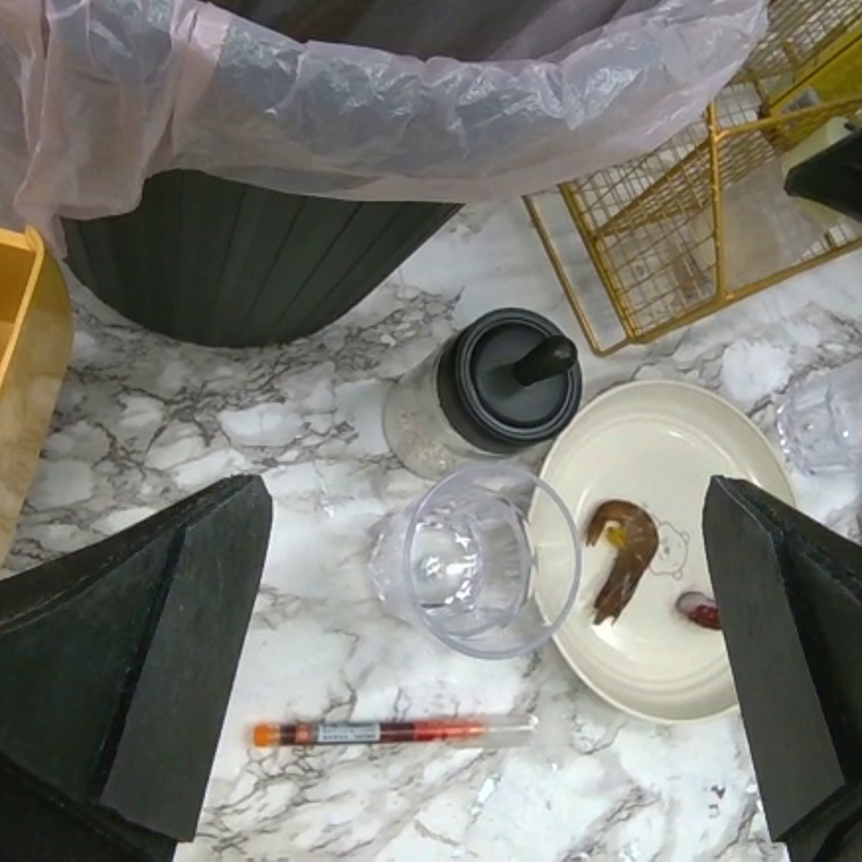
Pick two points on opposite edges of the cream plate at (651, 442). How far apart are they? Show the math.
True span ≈ 19.3 cm
Edge pixels: (607, 699), (695, 388)
Apparent span = √((695 − 607)² + (699 − 388)²) = 323 px
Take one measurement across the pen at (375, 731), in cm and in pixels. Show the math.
True span ≈ 14.4 cm
Edge pixels: (253, 731), (531, 731)
Apparent span = 531 − 253 = 278 px
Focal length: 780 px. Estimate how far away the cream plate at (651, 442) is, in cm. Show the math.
Depth = focal length × true span ÷ apparent span = 780 × 19.3 ÷ 323 = 46.6 cm
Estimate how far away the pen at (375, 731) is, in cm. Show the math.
Depth = focal length × true span ÷ apparent span = 780 × 14.4 ÷ 278 = 40.4 cm
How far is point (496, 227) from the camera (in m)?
0.480
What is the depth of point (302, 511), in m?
0.392
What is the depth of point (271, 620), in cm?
37.4
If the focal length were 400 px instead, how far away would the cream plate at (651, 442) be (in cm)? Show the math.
Depth = focal length × true span ÷ apparent span = 400 × 19.3 ÷ 323 = 23.9 cm
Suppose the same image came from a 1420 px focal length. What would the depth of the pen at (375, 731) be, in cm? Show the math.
Depth = focal length × true span ÷ apparent span = 1420 × 14.4 ÷ 278 = 73.6 cm
